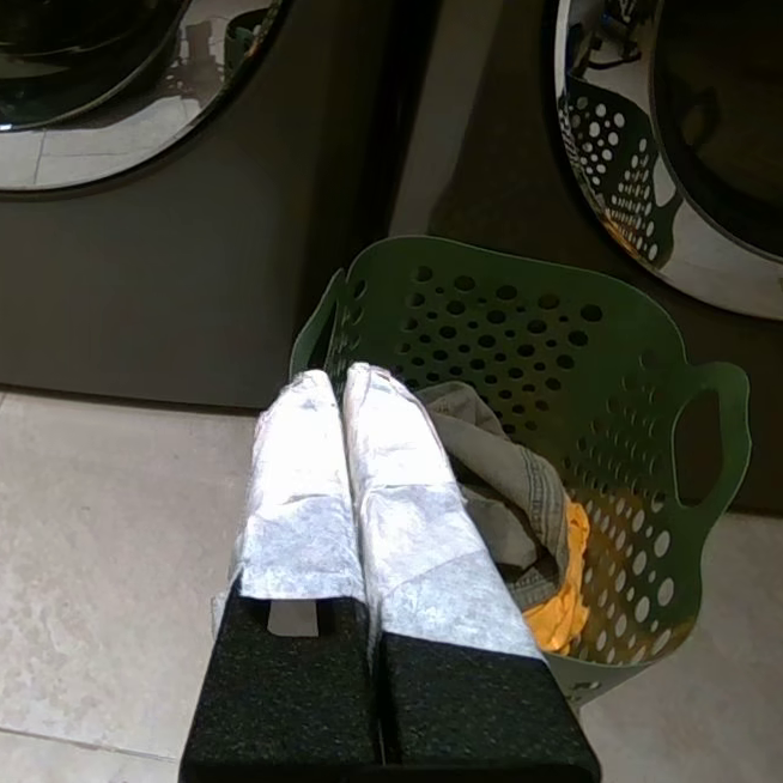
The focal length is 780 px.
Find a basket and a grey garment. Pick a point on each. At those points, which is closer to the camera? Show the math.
Basket: pixel (445, 311), depth: about 73.6 cm
Grey garment: pixel (515, 503), depth: about 65.4 cm
Comparison: 65.4 < 73.6
Closer: grey garment
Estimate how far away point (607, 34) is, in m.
0.529
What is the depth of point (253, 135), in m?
0.655
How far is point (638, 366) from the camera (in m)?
0.685
